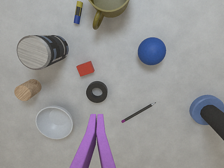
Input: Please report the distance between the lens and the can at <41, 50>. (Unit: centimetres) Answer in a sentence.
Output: Seen from the camera, the can at <41, 50> lies at a depth of 28.3 cm.
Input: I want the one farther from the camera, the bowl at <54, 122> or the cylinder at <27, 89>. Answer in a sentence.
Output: Out of the bowl at <54, 122> and the cylinder at <27, 89>, the one further from the camera is the bowl.
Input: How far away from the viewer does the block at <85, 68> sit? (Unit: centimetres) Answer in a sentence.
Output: The photo places the block at <85, 68> at a depth of 39.5 cm.
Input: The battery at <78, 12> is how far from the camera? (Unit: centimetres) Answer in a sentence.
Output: The camera is separated from the battery at <78, 12> by 36.0 cm.
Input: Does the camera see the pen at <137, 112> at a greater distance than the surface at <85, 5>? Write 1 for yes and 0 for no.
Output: 1
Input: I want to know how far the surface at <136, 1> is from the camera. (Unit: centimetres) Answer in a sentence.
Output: The z-distance from the camera to the surface at <136, 1> is 36.1 cm.
